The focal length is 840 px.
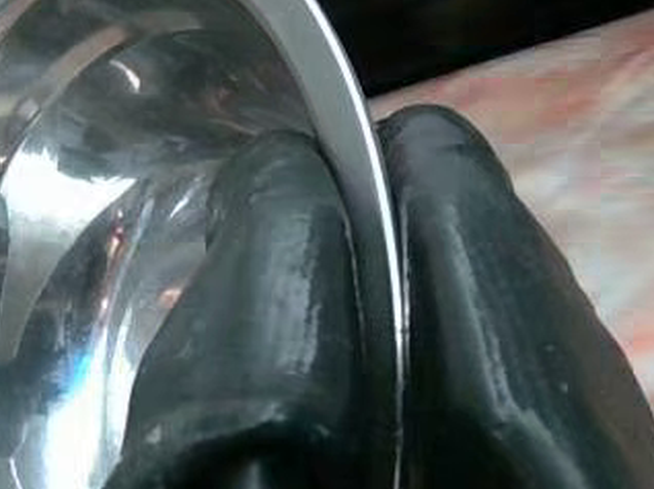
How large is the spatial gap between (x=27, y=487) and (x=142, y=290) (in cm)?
4.6

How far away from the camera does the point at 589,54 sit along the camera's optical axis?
2.703 ft

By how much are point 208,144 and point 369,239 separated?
0.267 ft

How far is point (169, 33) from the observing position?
13.4cm

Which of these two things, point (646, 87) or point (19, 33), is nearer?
point (19, 33)

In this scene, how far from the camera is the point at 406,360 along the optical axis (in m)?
0.068

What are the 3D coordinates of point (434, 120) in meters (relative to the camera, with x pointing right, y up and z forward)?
(0.011, 0.013, 0.086)

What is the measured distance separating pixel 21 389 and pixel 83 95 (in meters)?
0.061

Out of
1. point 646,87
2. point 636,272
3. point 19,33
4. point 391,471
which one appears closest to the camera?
point 391,471

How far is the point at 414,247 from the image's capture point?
6.9 cm

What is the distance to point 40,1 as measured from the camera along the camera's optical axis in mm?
140

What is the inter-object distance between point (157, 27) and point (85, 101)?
28mm

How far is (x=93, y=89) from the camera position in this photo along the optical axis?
0.152 m

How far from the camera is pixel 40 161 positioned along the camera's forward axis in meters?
0.162

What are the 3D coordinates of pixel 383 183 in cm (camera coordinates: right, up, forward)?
(0.5, 0.5, 7.4)

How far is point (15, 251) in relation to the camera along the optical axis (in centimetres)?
16.8

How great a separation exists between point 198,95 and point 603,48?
0.763m

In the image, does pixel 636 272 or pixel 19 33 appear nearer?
pixel 19 33

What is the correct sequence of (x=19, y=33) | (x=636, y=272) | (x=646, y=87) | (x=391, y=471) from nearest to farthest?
(x=391, y=471), (x=19, y=33), (x=636, y=272), (x=646, y=87)

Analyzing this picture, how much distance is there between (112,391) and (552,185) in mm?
424

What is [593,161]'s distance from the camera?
0.555 m

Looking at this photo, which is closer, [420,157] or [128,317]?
[420,157]

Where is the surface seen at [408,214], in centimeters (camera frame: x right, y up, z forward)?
(0.7, 0.3, 7.2)
